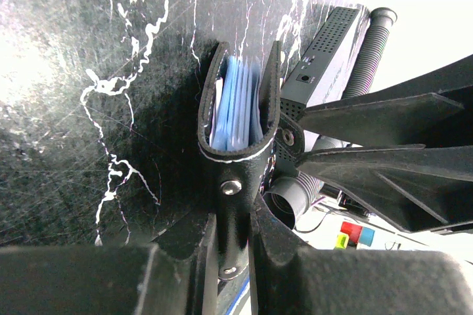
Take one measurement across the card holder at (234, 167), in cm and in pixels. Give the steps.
Actual size ≈ 2.1 cm
Edge pixels: (201, 157), (267, 161)
Size in the image = √((267 - 201)² + (161 - 157)²) = 66 px
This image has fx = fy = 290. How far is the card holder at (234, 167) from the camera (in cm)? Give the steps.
Depth = focal length · actual size / size in the image = 290 · 2.1 / 66 = 9.2 cm
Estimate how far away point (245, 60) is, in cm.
15.7
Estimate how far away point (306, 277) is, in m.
0.034
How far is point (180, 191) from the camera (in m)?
0.141
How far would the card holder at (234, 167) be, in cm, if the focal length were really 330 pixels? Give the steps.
Depth = focal length · actual size / size in the image = 330 · 2.1 / 66 = 10.5 cm
